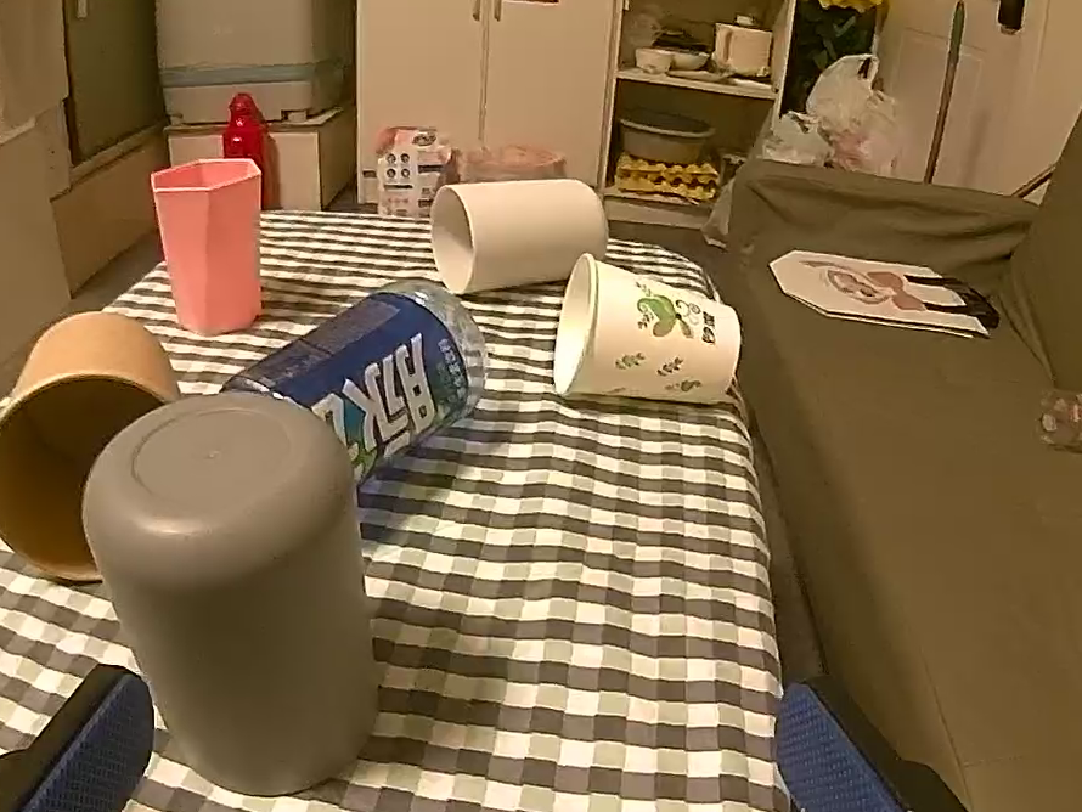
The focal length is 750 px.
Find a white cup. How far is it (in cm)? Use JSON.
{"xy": [517, 231], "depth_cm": 44.7}
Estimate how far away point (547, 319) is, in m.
0.453
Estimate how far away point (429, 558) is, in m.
0.289
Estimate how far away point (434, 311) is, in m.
0.314
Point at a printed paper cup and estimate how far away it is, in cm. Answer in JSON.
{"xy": [646, 348], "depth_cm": 34.4}
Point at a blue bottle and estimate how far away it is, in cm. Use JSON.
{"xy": [378, 390], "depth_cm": 28.4}
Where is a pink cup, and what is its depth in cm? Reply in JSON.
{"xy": [209, 240], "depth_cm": 39.0}
